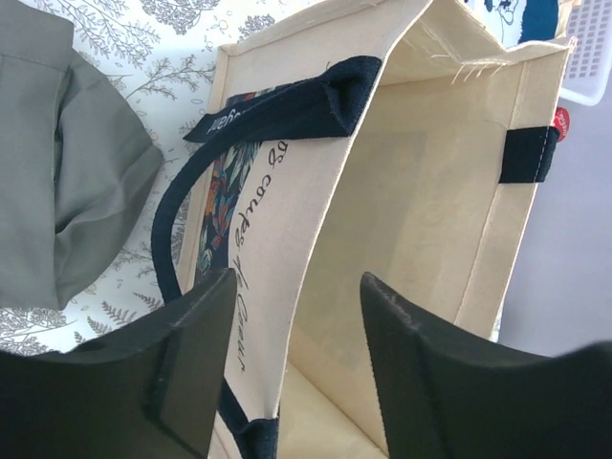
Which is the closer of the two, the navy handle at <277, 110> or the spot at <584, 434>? The closer one is the spot at <584, 434>.
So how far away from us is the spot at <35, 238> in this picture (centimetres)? Its depth is about 29.4 centimetres.
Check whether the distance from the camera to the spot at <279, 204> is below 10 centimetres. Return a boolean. false
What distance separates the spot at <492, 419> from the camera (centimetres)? About 5.3 centimetres from the camera.
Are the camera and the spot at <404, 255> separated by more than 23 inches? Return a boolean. false
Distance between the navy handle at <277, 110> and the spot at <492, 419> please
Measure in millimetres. approx 176 millimetres
